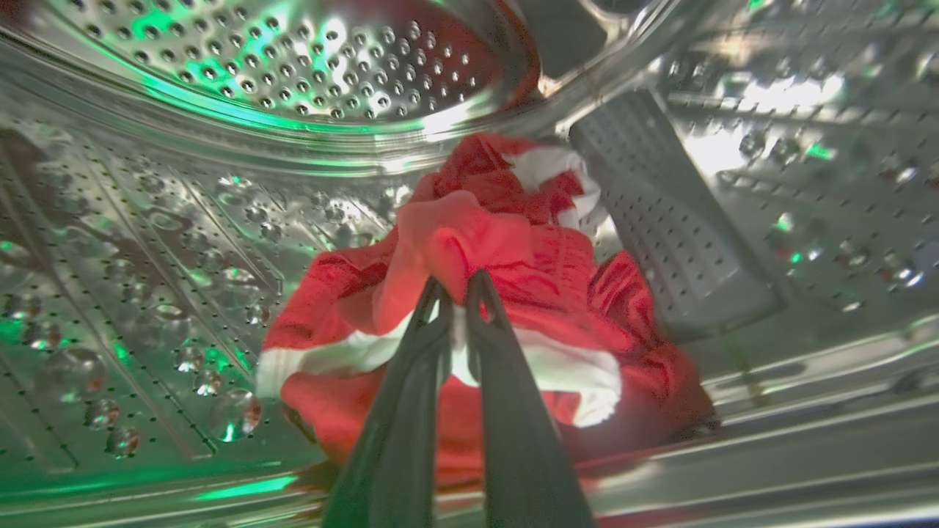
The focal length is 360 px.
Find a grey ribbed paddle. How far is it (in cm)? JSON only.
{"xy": [660, 221], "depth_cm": 23.1}
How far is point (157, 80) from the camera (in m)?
0.253
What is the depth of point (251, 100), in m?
0.293
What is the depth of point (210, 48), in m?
0.263
